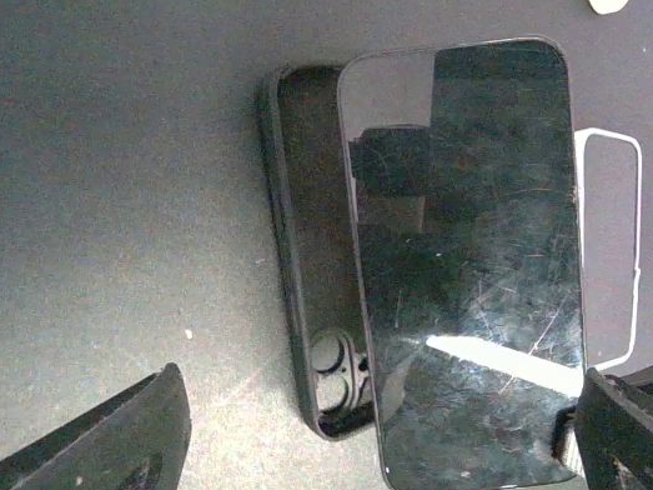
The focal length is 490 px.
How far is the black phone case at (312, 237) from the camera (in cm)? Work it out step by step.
Actual span ≈ 14.8 cm
Edges: (296, 68), (333, 439)
Span in pixels = √((333 - 296)² + (439 - 68)²) = 373 px
Depth = focal length · actual span / span in pixels = 490 · 14.8 / 373 = 19.4 cm
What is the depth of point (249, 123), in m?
0.18
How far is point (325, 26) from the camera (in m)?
0.20
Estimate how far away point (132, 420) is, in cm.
7.5
